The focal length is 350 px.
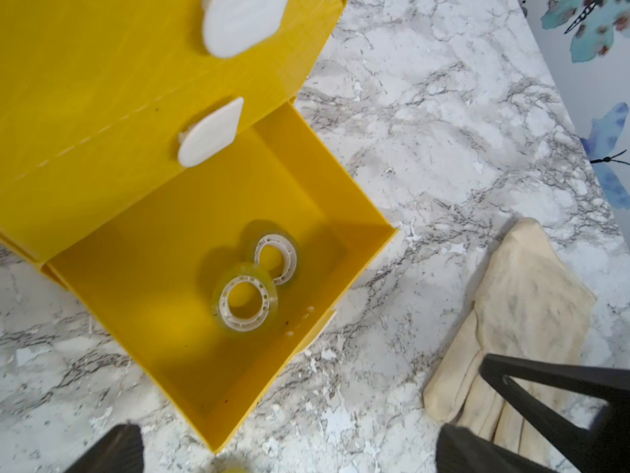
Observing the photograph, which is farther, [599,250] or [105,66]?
[599,250]

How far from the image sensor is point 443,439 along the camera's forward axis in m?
0.10

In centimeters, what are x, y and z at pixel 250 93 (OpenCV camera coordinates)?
(-3.3, -6.7, 17.8)

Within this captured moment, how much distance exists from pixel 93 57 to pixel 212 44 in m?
0.04

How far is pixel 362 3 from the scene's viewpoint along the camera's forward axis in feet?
1.38

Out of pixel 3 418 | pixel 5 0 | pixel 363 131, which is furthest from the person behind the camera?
pixel 363 131

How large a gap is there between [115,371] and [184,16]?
212 millimetres

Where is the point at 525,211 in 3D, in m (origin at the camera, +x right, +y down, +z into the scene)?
(0.246, -0.028, 0.437)

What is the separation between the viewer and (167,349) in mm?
236

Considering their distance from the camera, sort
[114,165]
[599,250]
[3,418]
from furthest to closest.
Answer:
[599,250], [3,418], [114,165]

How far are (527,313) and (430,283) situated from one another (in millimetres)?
116

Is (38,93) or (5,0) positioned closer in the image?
(5,0)

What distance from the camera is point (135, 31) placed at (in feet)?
0.29

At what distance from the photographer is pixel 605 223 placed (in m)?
0.50

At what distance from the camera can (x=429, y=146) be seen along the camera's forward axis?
1.310 ft

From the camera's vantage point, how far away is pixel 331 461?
264 millimetres

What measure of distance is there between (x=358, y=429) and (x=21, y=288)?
258mm

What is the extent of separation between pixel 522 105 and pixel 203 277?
0.47m

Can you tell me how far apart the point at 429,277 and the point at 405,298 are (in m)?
0.04

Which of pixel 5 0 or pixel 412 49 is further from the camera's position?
pixel 412 49

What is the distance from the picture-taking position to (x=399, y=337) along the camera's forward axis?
31.8 centimetres

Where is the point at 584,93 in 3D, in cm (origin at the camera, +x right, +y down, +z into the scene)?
(41.7, -20.9, 58.9)

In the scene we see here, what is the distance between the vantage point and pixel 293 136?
0.909 feet
